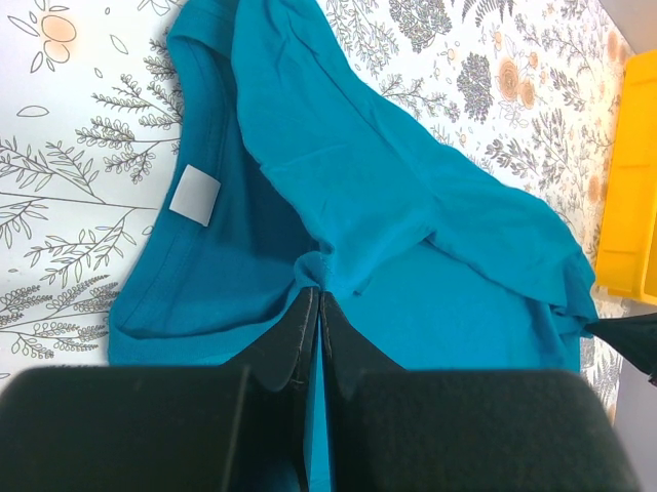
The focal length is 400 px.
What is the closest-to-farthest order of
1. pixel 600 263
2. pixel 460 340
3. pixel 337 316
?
1. pixel 337 316
2. pixel 460 340
3. pixel 600 263

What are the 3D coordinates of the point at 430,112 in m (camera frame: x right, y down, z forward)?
(0.091, -0.114, 0.332)

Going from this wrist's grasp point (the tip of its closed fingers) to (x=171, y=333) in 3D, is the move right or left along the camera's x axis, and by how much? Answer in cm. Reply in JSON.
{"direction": "left", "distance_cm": 7.8}

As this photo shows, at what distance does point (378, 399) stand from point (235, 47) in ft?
0.708

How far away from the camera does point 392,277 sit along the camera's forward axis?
31.5 cm

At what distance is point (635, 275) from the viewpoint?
532 mm

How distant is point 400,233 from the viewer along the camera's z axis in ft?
0.891

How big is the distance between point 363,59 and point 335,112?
5.9cm

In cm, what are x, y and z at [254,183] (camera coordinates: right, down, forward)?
(-3.8, -3.8, 23.1)

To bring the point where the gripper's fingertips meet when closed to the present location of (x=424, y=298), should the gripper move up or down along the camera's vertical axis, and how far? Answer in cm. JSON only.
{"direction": "down", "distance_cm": 2.3}

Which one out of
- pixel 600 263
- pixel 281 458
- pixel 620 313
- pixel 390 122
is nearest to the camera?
pixel 281 458

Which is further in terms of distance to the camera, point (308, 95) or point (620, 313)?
point (620, 313)

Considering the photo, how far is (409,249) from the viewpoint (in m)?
0.322

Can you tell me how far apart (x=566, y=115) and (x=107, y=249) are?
52.4 centimetres

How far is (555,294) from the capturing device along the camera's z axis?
439 millimetres

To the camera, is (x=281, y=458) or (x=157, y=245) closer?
(x=281, y=458)

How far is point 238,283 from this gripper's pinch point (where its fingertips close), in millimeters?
97

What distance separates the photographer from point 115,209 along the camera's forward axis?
0.642 ft

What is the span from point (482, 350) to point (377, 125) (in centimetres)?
25.5

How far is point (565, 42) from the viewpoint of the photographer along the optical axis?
46.8 centimetres

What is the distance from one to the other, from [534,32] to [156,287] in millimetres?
457

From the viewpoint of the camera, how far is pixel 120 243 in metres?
0.198

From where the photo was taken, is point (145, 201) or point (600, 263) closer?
point (145, 201)

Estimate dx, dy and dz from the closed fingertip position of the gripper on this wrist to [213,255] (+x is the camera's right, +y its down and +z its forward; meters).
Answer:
(-0.058, -0.015, 0.075)

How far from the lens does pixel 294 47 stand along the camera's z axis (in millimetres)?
230

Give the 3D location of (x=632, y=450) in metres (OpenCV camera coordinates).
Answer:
(0.557, 0.358, 0.711)

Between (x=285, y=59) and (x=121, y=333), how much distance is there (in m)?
0.170
